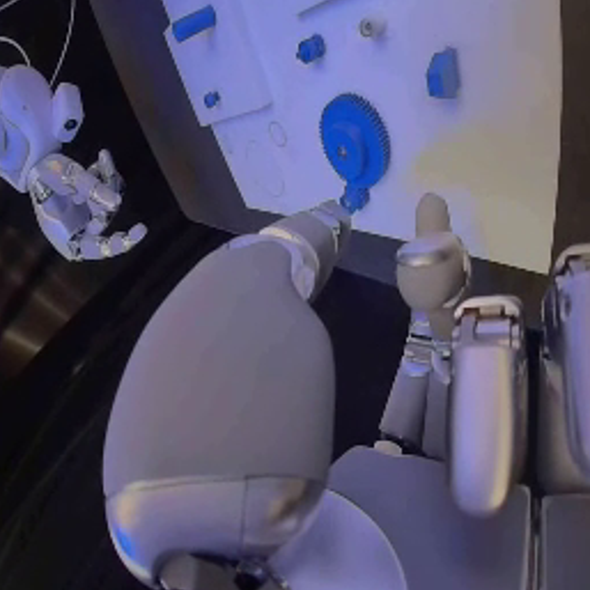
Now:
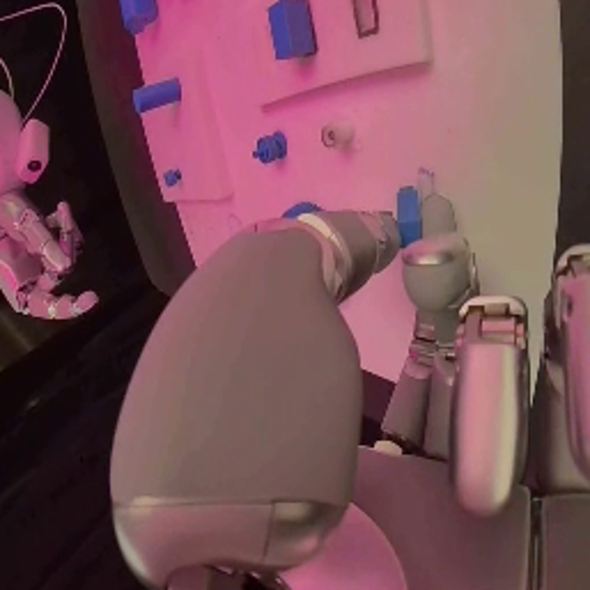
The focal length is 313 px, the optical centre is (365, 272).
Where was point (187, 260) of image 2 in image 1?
[226, 180]
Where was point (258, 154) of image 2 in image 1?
[300, 56]
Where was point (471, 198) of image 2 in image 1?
[491, 66]
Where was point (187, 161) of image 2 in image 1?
[225, 80]
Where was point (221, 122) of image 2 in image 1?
[258, 37]
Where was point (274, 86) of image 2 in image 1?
out of view
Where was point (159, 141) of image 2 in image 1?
[194, 69]
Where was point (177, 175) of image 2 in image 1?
[216, 96]
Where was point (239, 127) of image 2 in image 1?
[277, 38]
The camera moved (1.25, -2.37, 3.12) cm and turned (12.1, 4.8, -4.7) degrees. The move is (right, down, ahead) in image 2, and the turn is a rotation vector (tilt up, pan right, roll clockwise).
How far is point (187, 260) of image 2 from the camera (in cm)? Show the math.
Match in image 1: (226, 180)
Lens distortion: too large to triangulate
Depth: about 38.9 cm
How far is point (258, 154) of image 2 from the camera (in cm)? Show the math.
Match in image 1: (300, 56)
Lens distortion: too large to triangulate
Depth: about 18.8 cm
